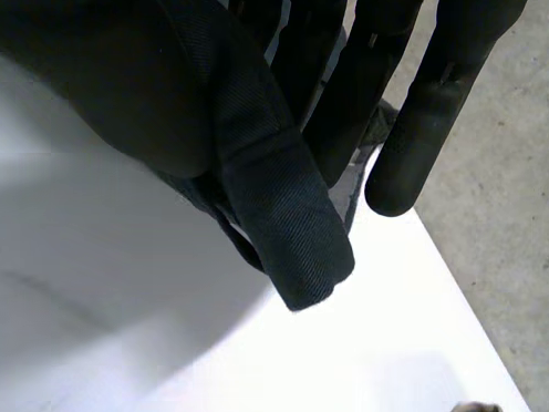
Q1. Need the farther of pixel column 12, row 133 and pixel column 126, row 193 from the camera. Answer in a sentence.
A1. I think pixel column 126, row 193.

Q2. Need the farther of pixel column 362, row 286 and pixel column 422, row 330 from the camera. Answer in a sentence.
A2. I think pixel column 422, row 330.

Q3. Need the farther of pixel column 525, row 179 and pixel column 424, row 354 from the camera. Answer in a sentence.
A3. I think pixel column 525, row 179.

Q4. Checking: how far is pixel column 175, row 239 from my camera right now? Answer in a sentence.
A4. It's about 20.4 centimetres away.

